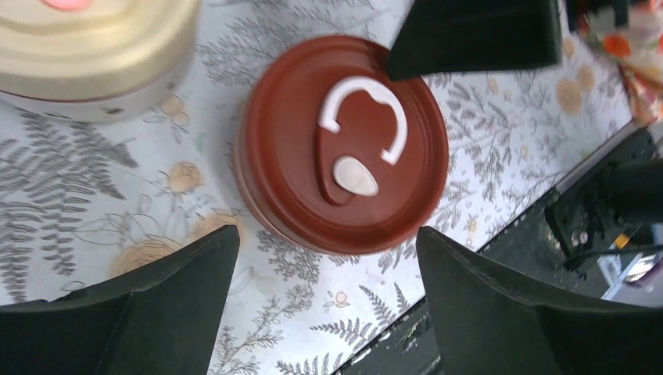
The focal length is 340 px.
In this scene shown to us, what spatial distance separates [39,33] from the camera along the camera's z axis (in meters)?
0.126

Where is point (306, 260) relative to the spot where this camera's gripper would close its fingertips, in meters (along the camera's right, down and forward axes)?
(-0.015, 0.026, 0.070)

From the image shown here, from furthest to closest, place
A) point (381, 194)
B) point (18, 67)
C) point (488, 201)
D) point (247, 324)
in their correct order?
point (488, 201)
point (247, 324)
point (381, 194)
point (18, 67)

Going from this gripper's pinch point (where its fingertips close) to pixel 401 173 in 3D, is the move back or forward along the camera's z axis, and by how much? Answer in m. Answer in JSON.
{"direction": "forward", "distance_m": 0.027}

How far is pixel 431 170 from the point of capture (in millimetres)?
185

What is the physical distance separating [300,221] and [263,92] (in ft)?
0.201

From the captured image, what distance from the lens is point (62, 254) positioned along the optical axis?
0.170 m

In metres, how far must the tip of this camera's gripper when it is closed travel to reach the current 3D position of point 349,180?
0.029

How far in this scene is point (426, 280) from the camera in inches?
5.42

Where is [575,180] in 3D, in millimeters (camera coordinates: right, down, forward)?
(244, -11, 334)

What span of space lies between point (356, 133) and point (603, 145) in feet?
1.122

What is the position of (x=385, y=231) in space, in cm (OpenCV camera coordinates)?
(2.6, 2.0, 17.1)

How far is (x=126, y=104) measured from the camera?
0.533 ft

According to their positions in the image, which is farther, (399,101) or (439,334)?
(399,101)

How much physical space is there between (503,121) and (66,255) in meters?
0.335

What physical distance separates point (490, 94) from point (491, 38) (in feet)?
0.605

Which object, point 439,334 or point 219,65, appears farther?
point 219,65

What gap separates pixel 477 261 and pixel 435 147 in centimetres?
9.8

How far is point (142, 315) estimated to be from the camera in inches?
2.96

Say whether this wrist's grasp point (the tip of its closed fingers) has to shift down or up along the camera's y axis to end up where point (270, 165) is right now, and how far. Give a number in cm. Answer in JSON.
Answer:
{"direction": "up", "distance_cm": 3.0}

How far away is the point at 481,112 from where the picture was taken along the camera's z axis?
0.964 ft

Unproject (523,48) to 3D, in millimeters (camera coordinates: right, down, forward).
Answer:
(74, -56, 130)

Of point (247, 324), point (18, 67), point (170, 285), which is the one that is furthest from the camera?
point (247, 324)

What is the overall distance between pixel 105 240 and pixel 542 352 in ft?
0.650

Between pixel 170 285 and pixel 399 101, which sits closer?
pixel 170 285

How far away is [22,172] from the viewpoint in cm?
16.7

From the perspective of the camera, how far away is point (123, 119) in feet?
0.609
